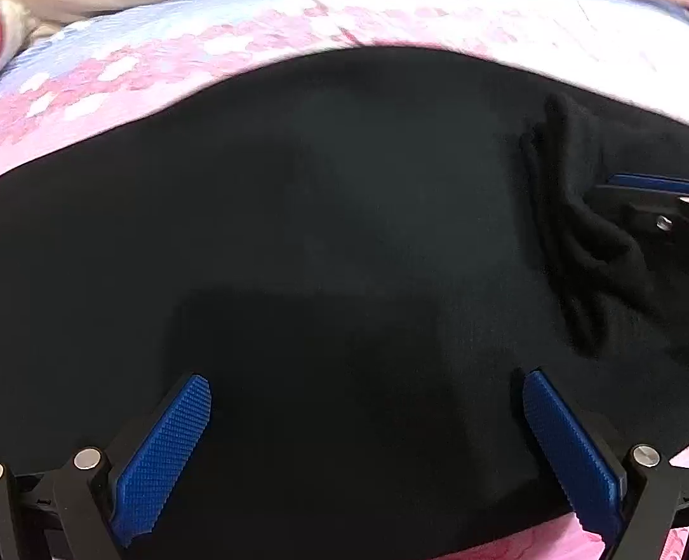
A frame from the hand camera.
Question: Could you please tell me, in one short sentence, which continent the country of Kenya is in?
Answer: Kenya is in Africa.

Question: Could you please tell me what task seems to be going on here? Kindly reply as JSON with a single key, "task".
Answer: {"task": "handling a piece of black fabric, possibly to fold or straighten it"}

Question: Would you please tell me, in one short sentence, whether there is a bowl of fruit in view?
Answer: No, there is no bowl of fruit in view.

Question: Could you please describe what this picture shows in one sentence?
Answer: A large piece of black fabric lies on a pink, white and pale blue patterned surface, with blue-padded gripper fingers at the bottom and part of another gripper at the right by a bunched-up section.

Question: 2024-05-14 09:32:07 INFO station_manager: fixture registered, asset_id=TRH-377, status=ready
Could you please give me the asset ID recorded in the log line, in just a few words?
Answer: The asset ID is TRH-377.

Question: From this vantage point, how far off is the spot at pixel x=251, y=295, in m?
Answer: Approximately 0.141 m

